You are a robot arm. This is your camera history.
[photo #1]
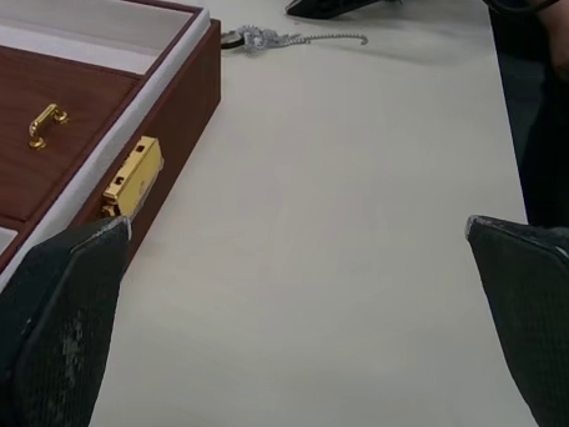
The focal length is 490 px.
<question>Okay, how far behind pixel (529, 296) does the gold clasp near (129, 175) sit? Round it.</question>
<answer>3 inches</answer>
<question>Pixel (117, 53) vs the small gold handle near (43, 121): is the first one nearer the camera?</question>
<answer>no</answer>
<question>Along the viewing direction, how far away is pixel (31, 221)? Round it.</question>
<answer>6 inches</answer>
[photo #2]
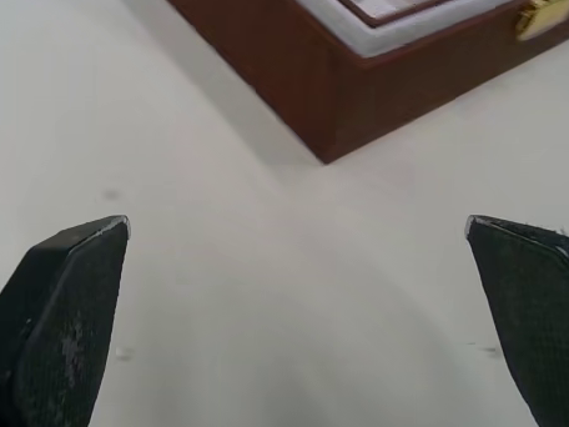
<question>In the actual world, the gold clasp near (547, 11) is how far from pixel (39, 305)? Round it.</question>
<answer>9 inches</answer>
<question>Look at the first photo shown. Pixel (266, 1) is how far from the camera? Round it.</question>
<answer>15 inches</answer>
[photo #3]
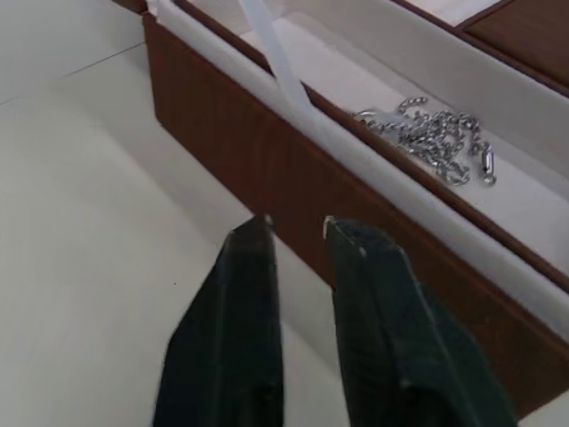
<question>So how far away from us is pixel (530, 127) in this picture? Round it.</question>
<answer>6 inches</answer>
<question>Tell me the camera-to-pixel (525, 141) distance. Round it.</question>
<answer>6 inches</answer>
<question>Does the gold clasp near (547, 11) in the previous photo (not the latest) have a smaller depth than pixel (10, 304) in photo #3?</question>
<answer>no</answer>
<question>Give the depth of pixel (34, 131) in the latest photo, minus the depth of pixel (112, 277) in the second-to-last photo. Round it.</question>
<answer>4 inches</answer>
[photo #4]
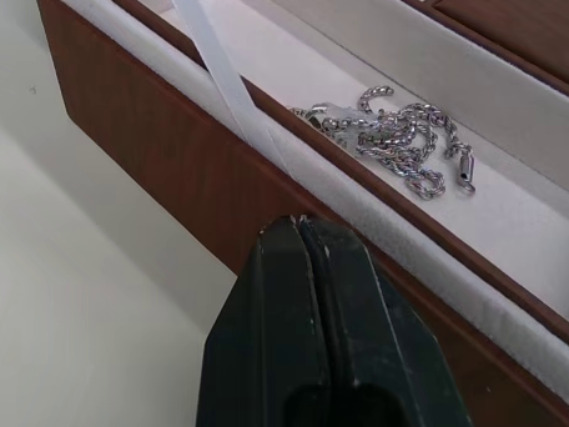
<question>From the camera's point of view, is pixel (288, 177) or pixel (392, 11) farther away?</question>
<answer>pixel (392, 11)</answer>
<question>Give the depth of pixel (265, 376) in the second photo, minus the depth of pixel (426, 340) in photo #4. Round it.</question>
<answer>3 inches</answer>
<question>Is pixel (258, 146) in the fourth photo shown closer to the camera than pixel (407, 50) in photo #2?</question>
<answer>yes</answer>
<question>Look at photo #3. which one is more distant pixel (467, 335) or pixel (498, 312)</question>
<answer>pixel (498, 312)</answer>
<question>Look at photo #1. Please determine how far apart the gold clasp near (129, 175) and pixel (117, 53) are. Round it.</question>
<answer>4 inches</answer>
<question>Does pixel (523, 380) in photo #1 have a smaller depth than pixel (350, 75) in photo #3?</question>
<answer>yes</answer>
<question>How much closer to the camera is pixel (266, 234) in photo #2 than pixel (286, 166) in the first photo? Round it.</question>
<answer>3 inches</answer>
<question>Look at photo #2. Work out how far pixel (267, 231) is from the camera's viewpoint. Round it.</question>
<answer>7 inches</answer>
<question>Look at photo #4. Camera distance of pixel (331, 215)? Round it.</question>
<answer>4 inches</answer>
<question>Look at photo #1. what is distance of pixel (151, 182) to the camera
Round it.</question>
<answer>7 inches</answer>
